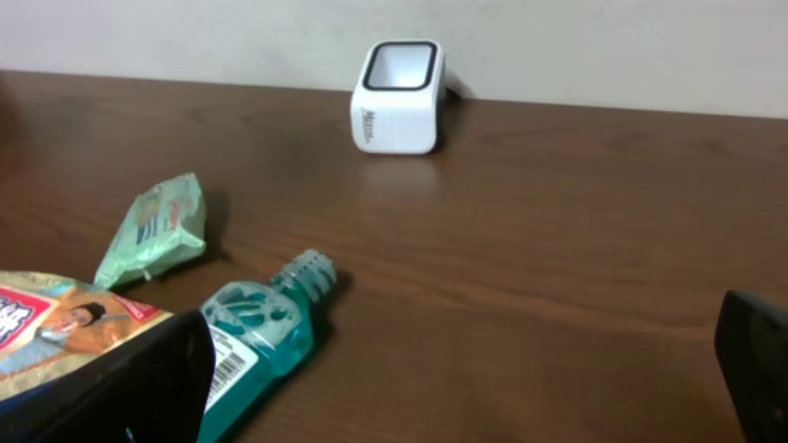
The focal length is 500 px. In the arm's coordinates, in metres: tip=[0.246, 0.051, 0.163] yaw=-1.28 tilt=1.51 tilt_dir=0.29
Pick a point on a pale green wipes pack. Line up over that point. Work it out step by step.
Pale green wipes pack: pixel (159, 241)
Going straight down, the gripper lands: below the image
Error right in the image: about -0.223 m
Error up in the image: about 0.228 m
Image right, in the arm's axes = (cos(yaw), sin(yaw)) = (cos(-1.28), sin(-1.28)) = (0.287, -0.958)
Image up, in the arm's axes = (-sin(yaw), cos(yaw)) = (0.958, 0.287)
Move = error right * image right + error up * image up = -0.223 * (0.287, -0.958) + 0.228 * (0.958, 0.287) = (0.154, 0.279) m
New position = tip + move = (0.246, 0.051) + (0.154, 0.279) = (0.400, 0.330) m
Length of the move = sqrt(0.154^2 + 0.279^2) = 0.319 m
Already lined up (within 0.02 m)? 0.319 >= 0.02, so no
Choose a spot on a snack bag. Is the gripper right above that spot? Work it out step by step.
Snack bag: pixel (43, 321)
Going straight down, the gripper lands: below the image
Error right in the image: about -0.248 m
Error up in the image: about 0.146 m
Image right, in the arm's axes = (cos(yaw), sin(yaw)) = (cos(-1.28), sin(-1.28)) = (0.287, -0.958)
Image up, in the arm's axes = (-sin(yaw), cos(yaw)) = (0.958, 0.287)
Move = error right * image right + error up * image up = -0.248 * (0.287, -0.958) + 0.146 * (0.958, 0.287) = (0.069, 0.279) m
New position = tip + move = (0.246, 0.051) + (0.069, 0.279) = (0.315, 0.330) m
Length of the move = sqrt(0.069^2 + 0.279^2) = 0.287 m
Lined up (within 0.02 m)? 0.287 >= 0.02, so no
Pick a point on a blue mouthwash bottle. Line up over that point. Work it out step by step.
Blue mouthwash bottle: pixel (256, 314)
Going straight down, the gripper lands: below the image
Error right in the image: about -0.118 m
Error up in the image: about 0.142 m
Image right, in the arm's axes = (cos(yaw), sin(yaw)) = (cos(-1.28), sin(-1.28)) = (0.287, -0.958)
Image up, in the arm's axes = (-sin(yaw), cos(yaw)) = (0.958, 0.287)
Move = error right * image right + error up * image up = -0.118 * (0.287, -0.958) + 0.142 * (0.958, 0.287) = (0.102, 0.154) m
New position = tip + move = (0.246, 0.051) + (0.102, 0.154) = (0.348, 0.205) m
Length of the move = sqrt(0.102^2 + 0.154^2) = 0.185 m
Already lined up (within 0.02 m)? 0.185 >= 0.02, so no
